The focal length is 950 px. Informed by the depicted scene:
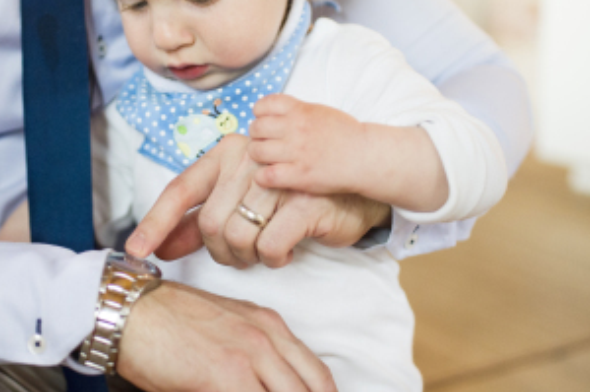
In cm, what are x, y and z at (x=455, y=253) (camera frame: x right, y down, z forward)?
(41, 15, 254)

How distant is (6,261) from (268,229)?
0.23 m

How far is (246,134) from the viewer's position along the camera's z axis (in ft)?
3.21

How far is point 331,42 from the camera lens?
1.01m

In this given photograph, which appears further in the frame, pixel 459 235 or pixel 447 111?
pixel 459 235

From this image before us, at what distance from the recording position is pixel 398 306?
3.34 ft

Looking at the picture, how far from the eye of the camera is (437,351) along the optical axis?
6.57 ft

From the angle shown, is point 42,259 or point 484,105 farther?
point 484,105

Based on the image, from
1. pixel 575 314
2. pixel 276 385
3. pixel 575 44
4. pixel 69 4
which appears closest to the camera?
pixel 276 385

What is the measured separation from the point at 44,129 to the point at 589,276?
1776mm

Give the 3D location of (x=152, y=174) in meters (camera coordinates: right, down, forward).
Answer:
(-0.16, -0.02, 1.03)

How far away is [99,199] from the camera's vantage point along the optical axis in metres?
1.07

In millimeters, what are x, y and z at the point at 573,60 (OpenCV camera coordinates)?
(850, -420, 2996)

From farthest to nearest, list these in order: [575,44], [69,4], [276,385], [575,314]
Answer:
[575,44] → [575,314] → [69,4] → [276,385]

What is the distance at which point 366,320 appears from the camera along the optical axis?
0.99 meters

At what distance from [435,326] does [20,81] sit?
1.31 meters

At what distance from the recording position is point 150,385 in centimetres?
79

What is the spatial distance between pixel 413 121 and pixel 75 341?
36 cm

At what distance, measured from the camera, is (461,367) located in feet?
6.39

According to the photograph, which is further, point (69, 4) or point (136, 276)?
point (69, 4)

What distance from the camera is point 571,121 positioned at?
9.92 feet

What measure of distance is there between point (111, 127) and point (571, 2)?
7.27ft

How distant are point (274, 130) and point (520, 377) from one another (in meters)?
1.28
